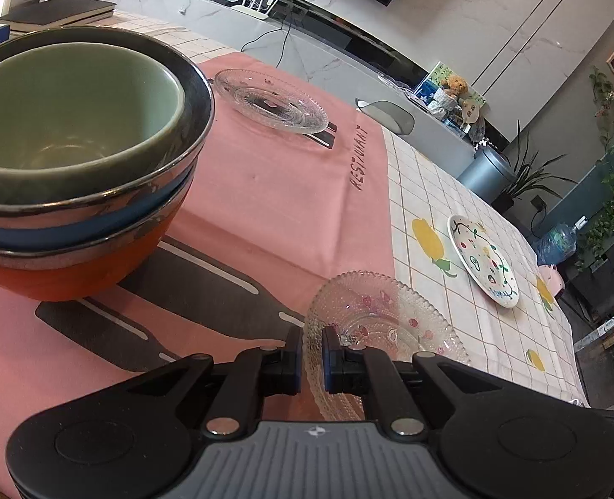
Q1. depth of the spot at pixel (108, 137)
Use m.
A1. The spot at pixel (108, 137) sits about 0.119 m away.

Q2. depth of the spot at pixel (118, 277)
Use m.
A2. The spot at pixel (118, 277) sits about 0.109 m away.

Q3. depth of the spot at pixel (160, 181)
Use m.
A3. The spot at pixel (160, 181) sits about 0.087 m away.

Q4. depth of the spot at pixel (257, 98)
Use m.
A4. The spot at pixel (257, 98) sits about 0.348 m away.

Q5. depth of the spot at pixel (366, 218)
Use m.
A5. The spot at pixel (366, 218) sits about 0.293 m away.

